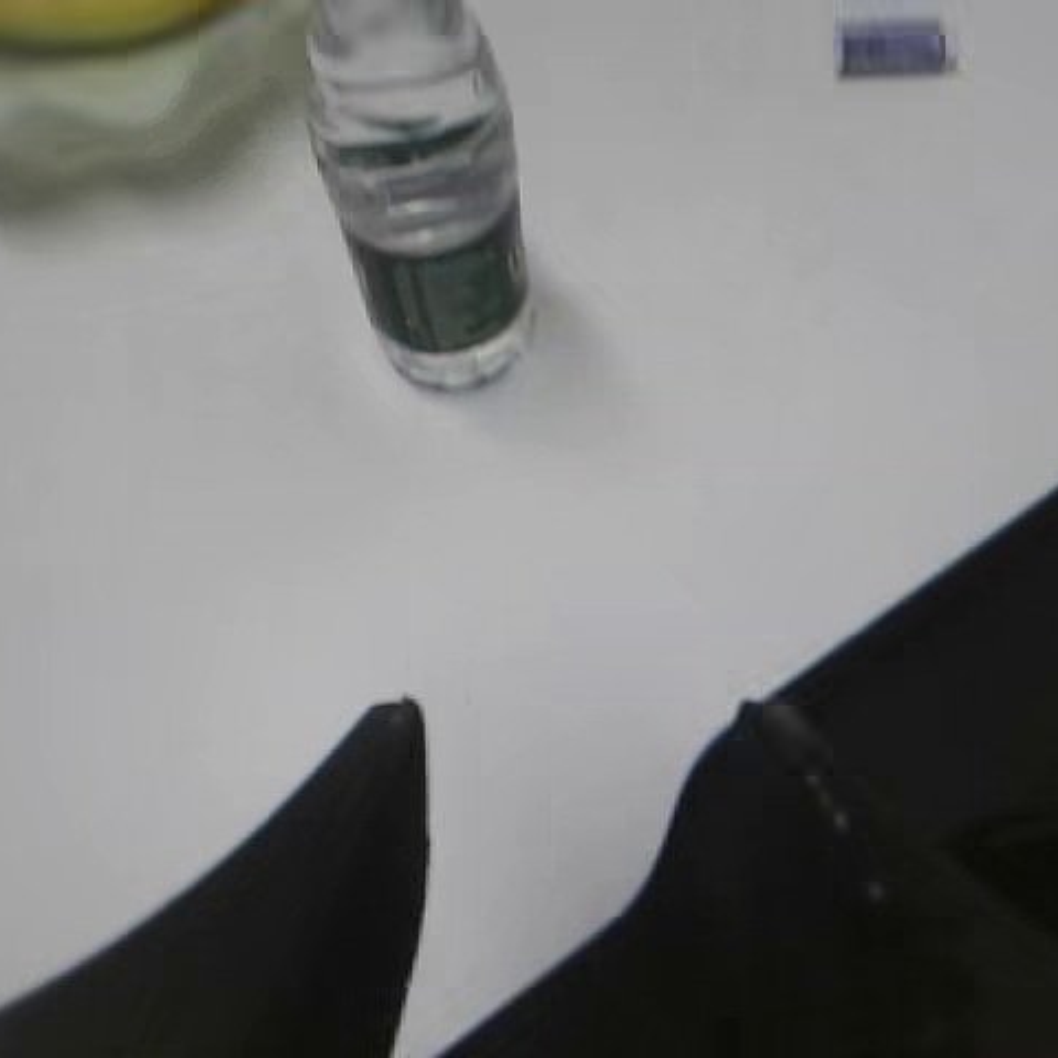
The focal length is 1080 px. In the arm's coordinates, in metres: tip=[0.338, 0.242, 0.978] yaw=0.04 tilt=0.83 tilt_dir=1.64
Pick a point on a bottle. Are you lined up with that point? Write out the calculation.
Bottle: at (411, 115)
Going straight down, the gripper lands at: (584, 946)
Error right in the image: about -0.044 m
Error up in the image: about 0.192 m
Image right, in the arm's axes = (cos(yaw), sin(yaw)) = (cos(0.04), sin(0.04)) = (0.999, 0.040)
Image up, in the arm's axes = (-sin(yaw), cos(yaw)) = (-0.040, 0.999)
Move = error right * image right + error up * image up = -0.044 * (0.999, 0.040) + 0.192 * (-0.040, 0.999) = (-0.052, 0.190) m
Target = tip + move = (0.338, 0.242) + (-0.052, 0.190) = (0.286, 0.432) m
Length of the move = sqrt((-0.052)^2 + 0.190^2) = 0.197 m
Lined up (within 0.02 m)? 0.197 >= 0.02, so no
